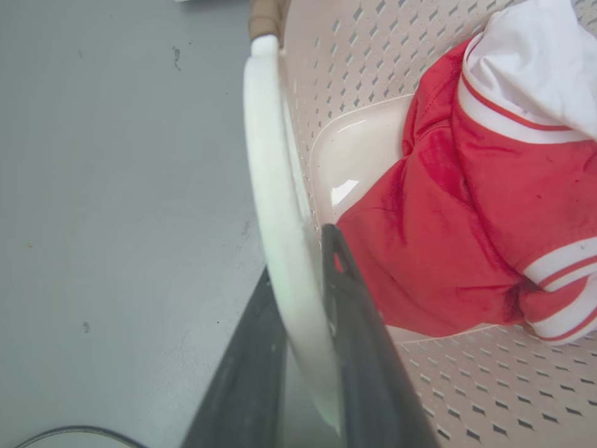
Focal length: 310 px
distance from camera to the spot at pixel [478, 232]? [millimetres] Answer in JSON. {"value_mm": 181}
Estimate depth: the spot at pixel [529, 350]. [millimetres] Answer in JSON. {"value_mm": 173}
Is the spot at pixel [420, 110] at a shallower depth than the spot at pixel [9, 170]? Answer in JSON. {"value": true}
